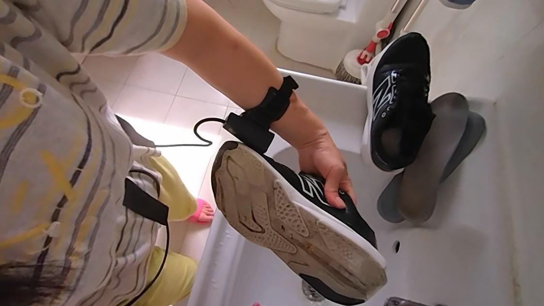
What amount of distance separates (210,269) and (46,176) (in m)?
0.33

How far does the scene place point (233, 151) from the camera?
0.37m

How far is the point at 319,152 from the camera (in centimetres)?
39.4

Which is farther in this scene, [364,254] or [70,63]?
[364,254]

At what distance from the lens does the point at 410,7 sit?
3.365 feet

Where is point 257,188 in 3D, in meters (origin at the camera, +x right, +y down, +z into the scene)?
(-0.019, 0.045, 0.349)

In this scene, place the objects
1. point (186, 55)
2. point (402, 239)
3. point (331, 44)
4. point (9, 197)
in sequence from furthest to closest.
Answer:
point (331, 44), point (402, 239), point (186, 55), point (9, 197)

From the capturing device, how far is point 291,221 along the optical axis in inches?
13.07

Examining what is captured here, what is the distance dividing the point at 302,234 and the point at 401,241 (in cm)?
28.8

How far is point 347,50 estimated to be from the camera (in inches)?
58.00

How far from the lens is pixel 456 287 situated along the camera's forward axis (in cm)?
45.6

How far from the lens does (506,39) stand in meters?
1.03

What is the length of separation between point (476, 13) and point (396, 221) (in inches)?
38.70

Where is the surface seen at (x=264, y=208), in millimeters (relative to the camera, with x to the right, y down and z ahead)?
(-10, 71, 348)

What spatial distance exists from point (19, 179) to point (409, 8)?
123.3 centimetres

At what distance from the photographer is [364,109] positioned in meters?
0.57

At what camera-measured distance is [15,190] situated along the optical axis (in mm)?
175

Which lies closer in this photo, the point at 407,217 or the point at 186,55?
the point at 186,55

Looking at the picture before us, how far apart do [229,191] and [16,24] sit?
10.31 inches

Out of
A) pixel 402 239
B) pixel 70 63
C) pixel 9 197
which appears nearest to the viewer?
pixel 9 197

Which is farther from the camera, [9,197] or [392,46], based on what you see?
[392,46]

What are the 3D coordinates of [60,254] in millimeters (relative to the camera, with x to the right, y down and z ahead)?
(-151, 73, 196)

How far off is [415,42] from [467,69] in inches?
36.42
